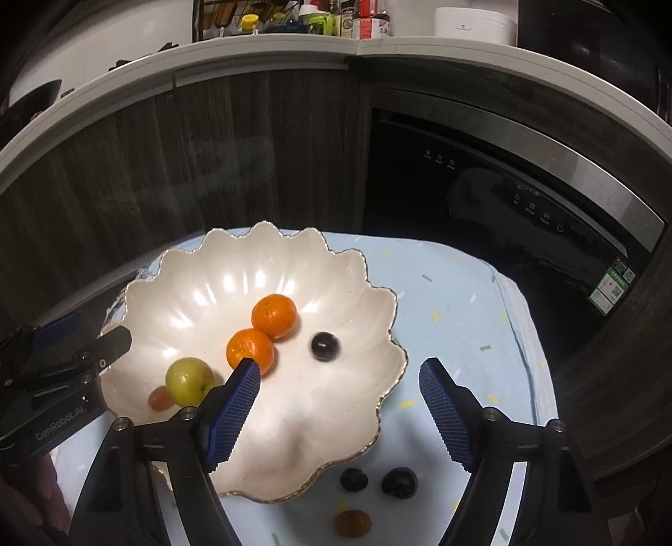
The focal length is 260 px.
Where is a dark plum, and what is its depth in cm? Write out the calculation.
Location: (324, 345)
Edges: (310, 346), (340, 346)
Span in pixels = 340 - 310 = 30 px
Real span ≈ 2.8 cm
Depth = focal length · real span / span in pixels = 260 · 2.8 / 30 = 24.3 cm
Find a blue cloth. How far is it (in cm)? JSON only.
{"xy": [462, 318], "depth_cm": 28.3}
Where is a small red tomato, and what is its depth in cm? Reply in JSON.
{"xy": [159, 398], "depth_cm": 17.8}
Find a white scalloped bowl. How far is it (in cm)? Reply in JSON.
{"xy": [336, 403], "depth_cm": 20.6}
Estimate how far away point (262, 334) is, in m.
0.220
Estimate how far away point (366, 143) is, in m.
0.538
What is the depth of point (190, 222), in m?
0.463
